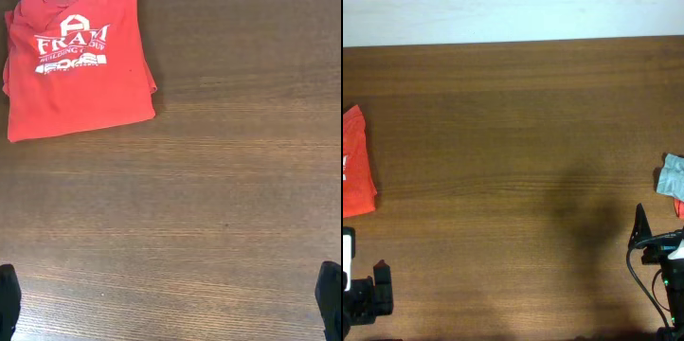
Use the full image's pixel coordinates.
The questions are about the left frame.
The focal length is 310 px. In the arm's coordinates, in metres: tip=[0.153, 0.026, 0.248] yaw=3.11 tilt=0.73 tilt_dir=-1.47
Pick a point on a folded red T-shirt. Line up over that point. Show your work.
Folded red T-shirt: at (77, 70)
Where the gripper would land: (196, 262)
Offset right in the image ≈ -0.142 m
Offset up in the image ≈ 0.229 m
Image right, in the arm's axes = (cos(yaw), sin(yaw)) = (cos(3.11), sin(3.11)) = (-1.000, 0.032)
Image up, in the arm's axes = (-sin(yaw), cos(yaw)) = (-0.032, -1.000)
Move = offset right * image right + offset up * image up = -0.142 * (-1.000, 0.032) + 0.229 * (-0.032, -1.000) = (0.135, -0.234) m
Target = tip + move = (0.153, 0.026) + (0.135, -0.234) = (0.288, -0.208) m
Distance to move = sqrt(0.135^2 + (-0.234)^2) = 0.270 m
Lined up to begin with (within 0.02 m)? 0.270 >= 0.02, so no
